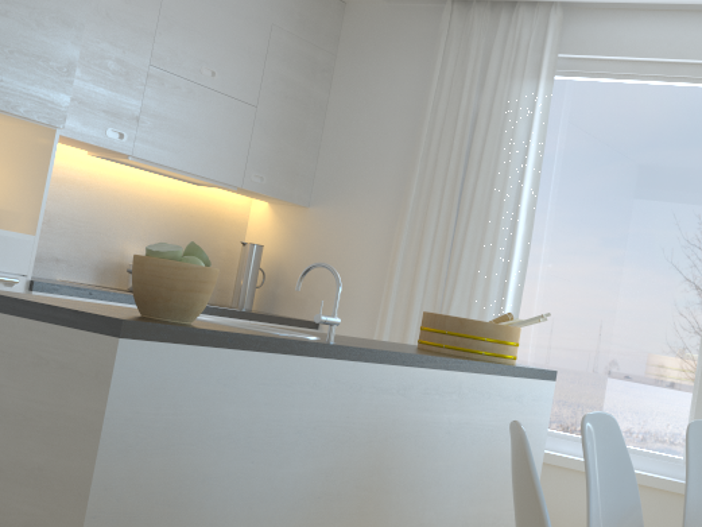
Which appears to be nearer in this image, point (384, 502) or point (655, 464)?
point (384, 502)

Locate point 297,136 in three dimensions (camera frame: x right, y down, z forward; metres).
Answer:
(-0.28, -0.67, 6.34)

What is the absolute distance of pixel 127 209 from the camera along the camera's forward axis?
5914mm

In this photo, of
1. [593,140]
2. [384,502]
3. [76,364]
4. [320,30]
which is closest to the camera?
[76,364]

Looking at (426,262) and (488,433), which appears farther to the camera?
(426,262)

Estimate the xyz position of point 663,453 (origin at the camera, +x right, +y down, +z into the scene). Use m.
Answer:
(1.43, 0.87, 5.41)

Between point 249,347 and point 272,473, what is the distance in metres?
0.36

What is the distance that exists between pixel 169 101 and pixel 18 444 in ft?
10.0

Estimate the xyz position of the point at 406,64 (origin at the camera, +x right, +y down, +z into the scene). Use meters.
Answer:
(0.29, -1.06, 6.30)

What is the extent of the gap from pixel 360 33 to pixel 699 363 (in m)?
2.56

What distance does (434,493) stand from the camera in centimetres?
381

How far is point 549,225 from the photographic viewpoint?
5850mm

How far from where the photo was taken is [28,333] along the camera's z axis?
2667 millimetres

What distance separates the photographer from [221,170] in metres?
5.86

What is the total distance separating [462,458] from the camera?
395 centimetres

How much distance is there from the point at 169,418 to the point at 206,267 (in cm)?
37

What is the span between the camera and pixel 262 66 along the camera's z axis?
6.02 metres

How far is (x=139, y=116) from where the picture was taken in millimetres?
5341

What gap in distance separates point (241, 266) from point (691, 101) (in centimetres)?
249

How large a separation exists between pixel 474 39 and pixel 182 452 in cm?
376

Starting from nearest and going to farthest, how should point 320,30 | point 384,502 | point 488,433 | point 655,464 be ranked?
point 384,502, point 488,433, point 655,464, point 320,30

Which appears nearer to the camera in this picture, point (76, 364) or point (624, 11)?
point (76, 364)

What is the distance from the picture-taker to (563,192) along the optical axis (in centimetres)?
583
